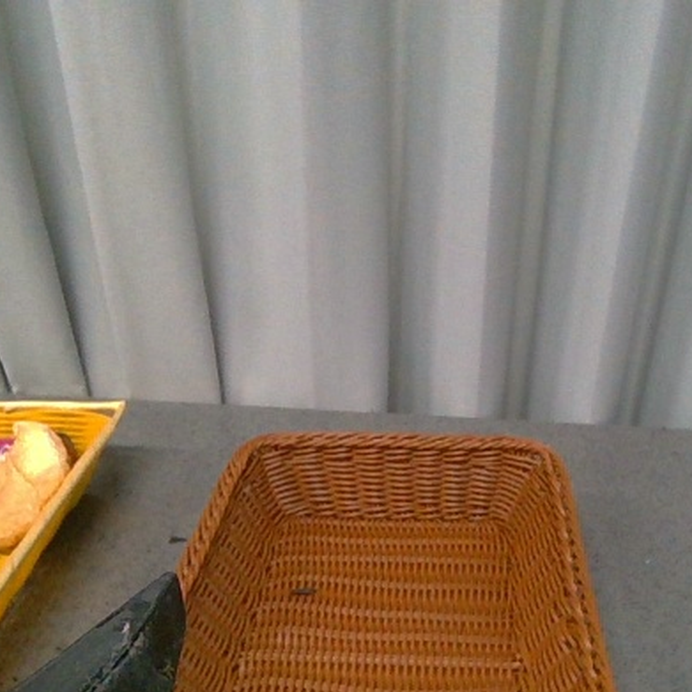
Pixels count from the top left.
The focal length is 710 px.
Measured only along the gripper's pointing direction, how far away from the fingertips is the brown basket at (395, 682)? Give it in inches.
Approx. 8.0 in.

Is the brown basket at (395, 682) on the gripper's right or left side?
Left.

